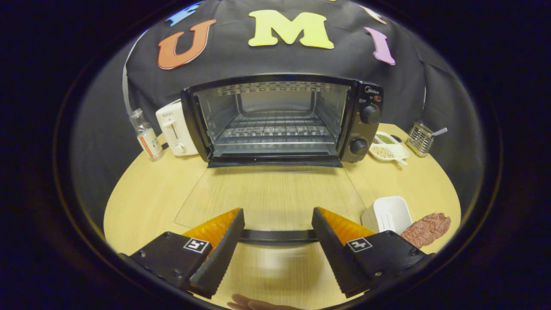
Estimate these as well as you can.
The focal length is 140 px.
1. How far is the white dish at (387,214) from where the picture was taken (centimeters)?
approx. 13.8 cm
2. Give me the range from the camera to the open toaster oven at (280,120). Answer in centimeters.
approx. 37.9 cm
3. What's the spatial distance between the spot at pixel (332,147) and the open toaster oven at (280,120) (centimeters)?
approx. 18.2 cm
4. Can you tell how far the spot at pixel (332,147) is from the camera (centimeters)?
approx. 26.7 cm
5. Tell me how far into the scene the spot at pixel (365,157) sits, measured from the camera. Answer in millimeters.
approx. 305 mm
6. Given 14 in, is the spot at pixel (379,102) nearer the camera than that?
yep
